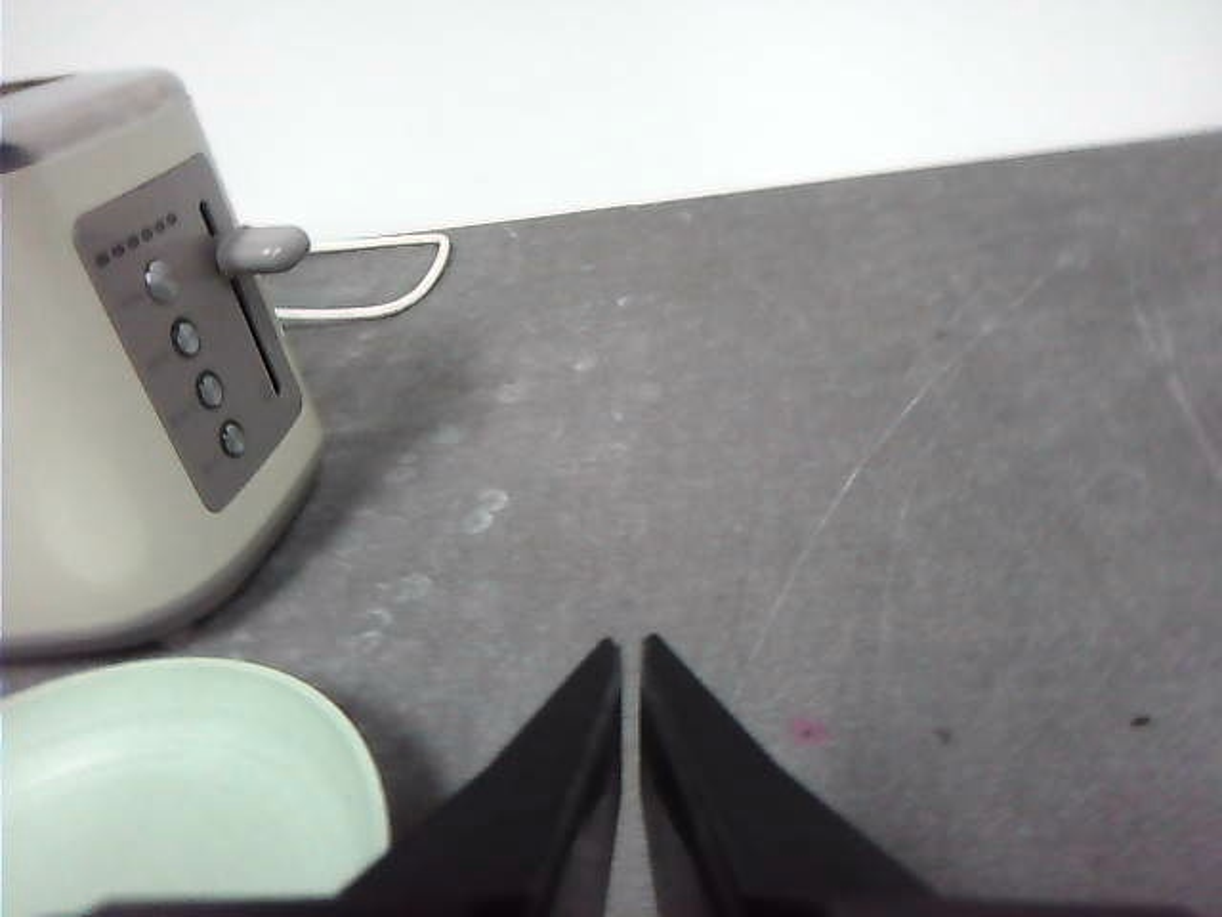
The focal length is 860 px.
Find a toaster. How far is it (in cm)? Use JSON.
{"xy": [115, 440], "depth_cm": 28.3}
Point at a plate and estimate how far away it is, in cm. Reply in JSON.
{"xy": [174, 784], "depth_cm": 27.3}
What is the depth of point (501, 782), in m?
0.082
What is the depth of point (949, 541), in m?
0.315
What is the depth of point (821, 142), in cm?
67.8
